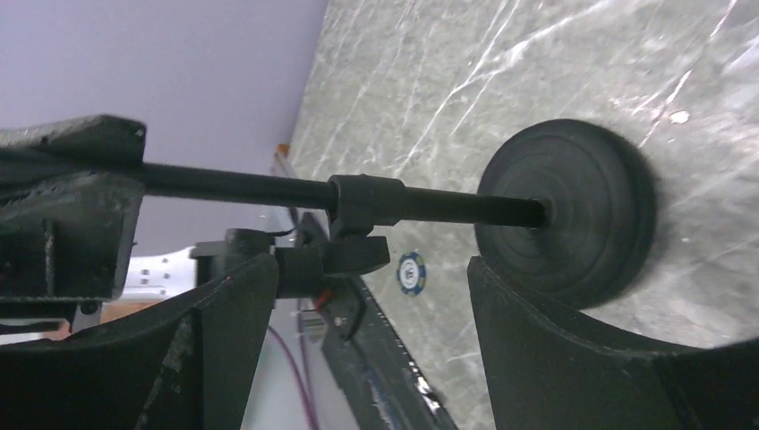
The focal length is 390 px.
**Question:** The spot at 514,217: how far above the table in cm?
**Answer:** 4.7 cm.

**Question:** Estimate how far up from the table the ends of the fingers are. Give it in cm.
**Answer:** 14.3 cm.

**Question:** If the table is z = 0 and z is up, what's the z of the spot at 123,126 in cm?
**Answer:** 22.7 cm.

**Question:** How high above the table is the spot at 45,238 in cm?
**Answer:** 24.6 cm.

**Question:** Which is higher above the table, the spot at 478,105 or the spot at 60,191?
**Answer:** The spot at 60,191.

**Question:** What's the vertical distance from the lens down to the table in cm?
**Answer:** 22.4 cm.

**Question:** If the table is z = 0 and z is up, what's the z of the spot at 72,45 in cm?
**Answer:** 29.7 cm.

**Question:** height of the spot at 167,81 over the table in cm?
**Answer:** 18.8 cm.

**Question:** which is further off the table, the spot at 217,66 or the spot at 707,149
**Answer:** The spot at 217,66.

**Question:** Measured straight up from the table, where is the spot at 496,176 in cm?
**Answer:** 2.1 cm.

